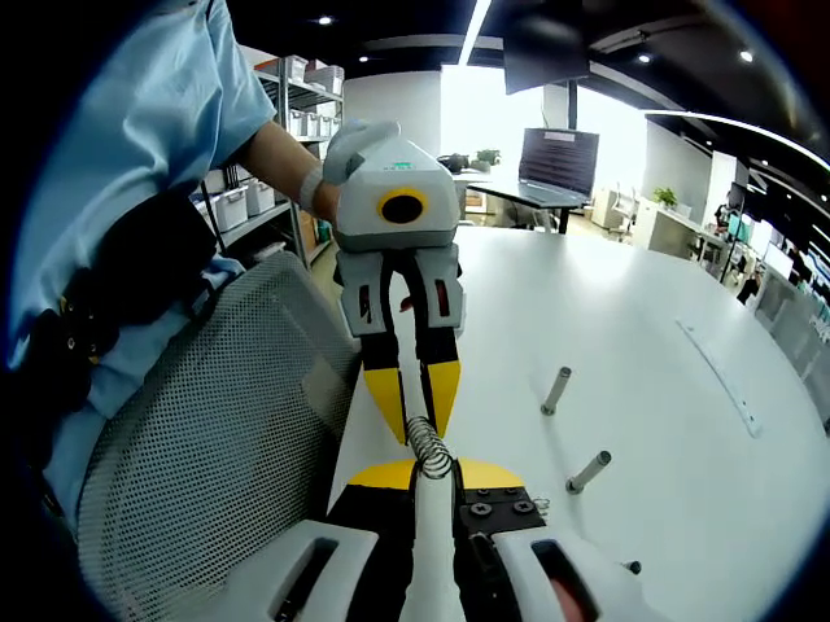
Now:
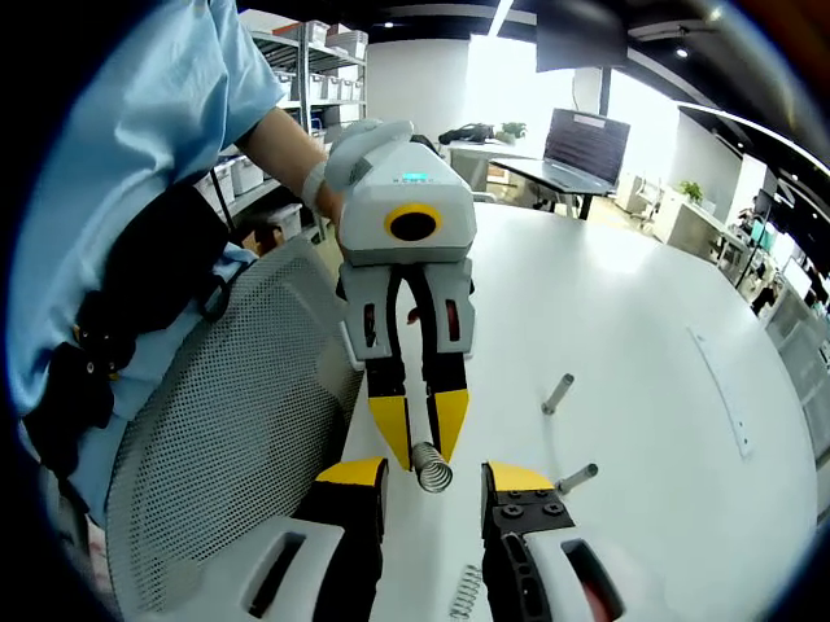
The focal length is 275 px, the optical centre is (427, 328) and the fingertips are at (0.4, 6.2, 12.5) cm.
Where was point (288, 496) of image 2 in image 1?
[280, 516]
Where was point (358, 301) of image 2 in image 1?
[354, 283]
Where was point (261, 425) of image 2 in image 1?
[249, 439]
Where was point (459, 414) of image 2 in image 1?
[452, 384]
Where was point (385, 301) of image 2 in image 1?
[379, 282]
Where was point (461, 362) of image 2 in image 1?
[452, 337]
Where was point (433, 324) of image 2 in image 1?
[424, 302]
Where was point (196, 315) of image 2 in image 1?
[183, 317]
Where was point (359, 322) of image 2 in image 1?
[355, 302]
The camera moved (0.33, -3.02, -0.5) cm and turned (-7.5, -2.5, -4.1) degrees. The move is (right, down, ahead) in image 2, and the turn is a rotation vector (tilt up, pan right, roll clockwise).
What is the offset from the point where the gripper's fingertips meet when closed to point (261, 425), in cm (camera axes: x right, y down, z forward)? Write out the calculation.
Match in image 1: (249, 439)
Lens distortion: large, but it has little effect on this depth
Without the rotation = (249, 439) rotated by (7.5, 2.5, 4.1) degrees = (266, 385)
Disparity in y = 385 - 425 = -40 px
Pixels from centre = 385 - 328 = 57 px
Depth = (focal length * move down - pixels from centre * move ahead) / disparity = (275 * (-3.02) - 57 * (-0.5)) / (-40) = (-830.5 - (-28.5)) / (-40) = -802 / (-40) = 20.1 cm
Right of the camera ~ -14.7 cm
Down from the camera ~ 8.6 cm
Offset = (right, down, depth) - fingertips = (-14.7, 8.6, 20.1) - (0.4, 6.2, 12.5) = (-15.1, 2.4, 7.6) cm
Between the fingers? no
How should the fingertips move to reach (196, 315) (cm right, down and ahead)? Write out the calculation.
Match in image 1: (183, 317)
Lens distortion: too large to triangulate
Depth ~ 15.4 cm
Right of the camera ~ -17.5 cm
Down from the camera ~ -1.0 cm
Offset = (right, down, depth) - fingertips = (-17.5, -1.0, 15.4) - (0.4, 6.2, 12.5) = (-17.9, -7.2, 2.9) cm
Between the fingers? no
